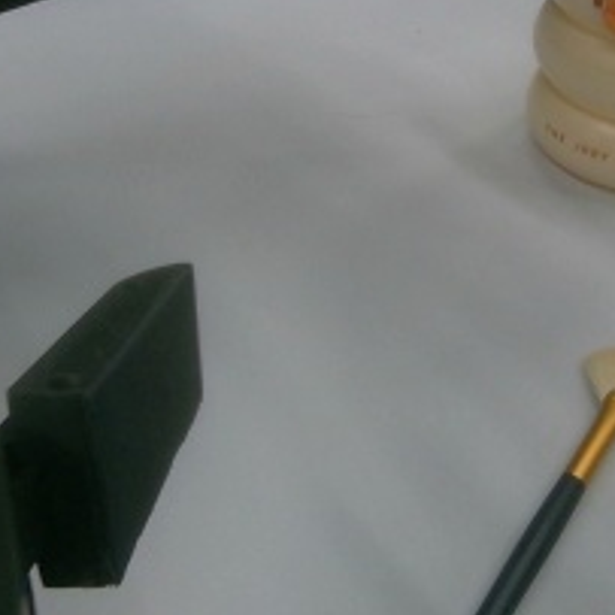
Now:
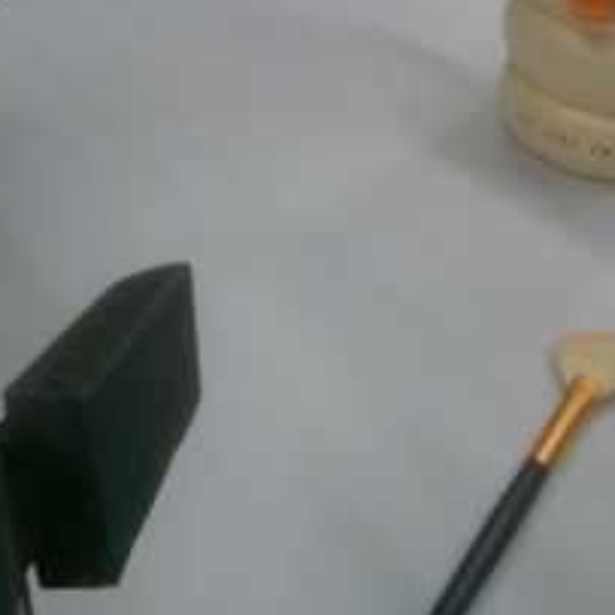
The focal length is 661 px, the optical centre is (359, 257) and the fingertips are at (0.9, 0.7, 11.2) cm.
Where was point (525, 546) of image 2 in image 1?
[561, 562]
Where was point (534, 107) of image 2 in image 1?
[565, 121]
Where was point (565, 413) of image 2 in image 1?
[600, 428]
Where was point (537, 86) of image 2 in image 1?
[568, 99]
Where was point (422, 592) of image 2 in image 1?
[446, 601]
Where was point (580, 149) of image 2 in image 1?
[611, 164]
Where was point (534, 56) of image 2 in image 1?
[566, 69]
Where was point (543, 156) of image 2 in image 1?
[573, 169]
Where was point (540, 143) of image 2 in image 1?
[570, 157]
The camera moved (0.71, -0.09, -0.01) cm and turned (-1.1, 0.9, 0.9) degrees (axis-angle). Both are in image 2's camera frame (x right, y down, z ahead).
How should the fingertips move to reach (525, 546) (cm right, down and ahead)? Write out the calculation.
In image 1: (561, 562)
Lens distortion: small
Without the rotation = (561, 562) rotated by (1.1, -0.9, -0.9) degrees = (553, 542)
Parallax in x = 553 − 525 = 28 px
Pixels from centre = 553 − 359 = 194 px
Depth = (focal length × move right − pixels from centre × move ahead) ÷ parallax = (661 × 0.71 − 194 × (-0.01)) ÷ 28 = (469.31 − (-1.94)) ÷ 28 = 471.25 ÷ 28 = 16.8 cm
Right of the camera = (x − centre x) × depth ÷ focal length = (525 − 359) × 16.8 ÷ 661 = 4.2 cm
Down from the camera = (y − centre y) × depth ÷ focal length = (546 − 257) × 16.8 ÷ 661 = 7.3 cm
Offset = (right, down, depth) − fingertips = (4.2, 7.3, 16.8) − (0.9, 0.7, 11.2) = (3.3, 6.6, 5.6) cm
Between the fingers? no
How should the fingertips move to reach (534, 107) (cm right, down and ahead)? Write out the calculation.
In image 1: (565, 121)
Lens distortion: small
Without the rotation = (565, 121) rotated by (1.1, -0.9, -0.9) degrees = (552, 105)
Parallax in x = 552 − 534 = 18 px
Pixels from centre = 552 − 359 = 193 px
Depth = (focal length × move right − pixels from centre × move ahead) ÷ parallax = (661 × 0.71 − 193 × (-0.01)) ÷ 18 = (469.31 − (-1.93)) ÷ 18 = 471.24 ÷ 18 = 26.2 cm
Right of the camera = (x − centre x) × depth ÷ focal length = (534 − 359) × 26.2 ÷ 661 = 6.9 cm
Down from the camera = (y − centre y) × depth ÷ focal length = (107 − 257) × 26.2 ÷ 661 = -5.9 cm
Offset = (right, down, depth) − fingertips = (6.9, -5.9, 26.2) − (0.9, 0.7, 11.2) = (6.0, -6.6, 15.0) cm
Between the fingers? no
